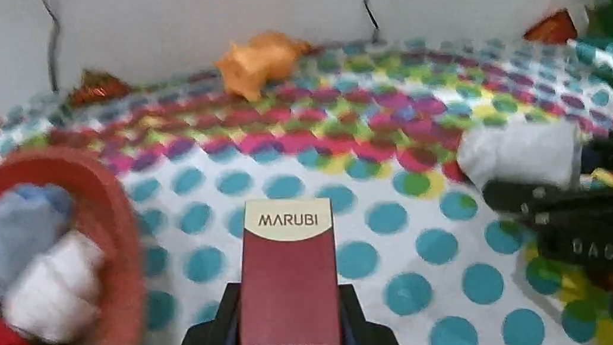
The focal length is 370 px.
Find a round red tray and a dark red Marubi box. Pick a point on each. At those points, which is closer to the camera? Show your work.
Round red tray: pixel (124, 336), depth ~ 13.0 cm
Dark red Marubi box: pixel (289, 326), depth ~ 9.5 cm
Compare the depths: 9.5 < 13.0
Closer: dark red Marubi box
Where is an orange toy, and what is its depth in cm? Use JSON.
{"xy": [269, 57], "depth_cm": 29.5}
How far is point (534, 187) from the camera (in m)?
0.158
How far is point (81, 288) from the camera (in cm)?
16.7
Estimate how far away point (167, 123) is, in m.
0.306
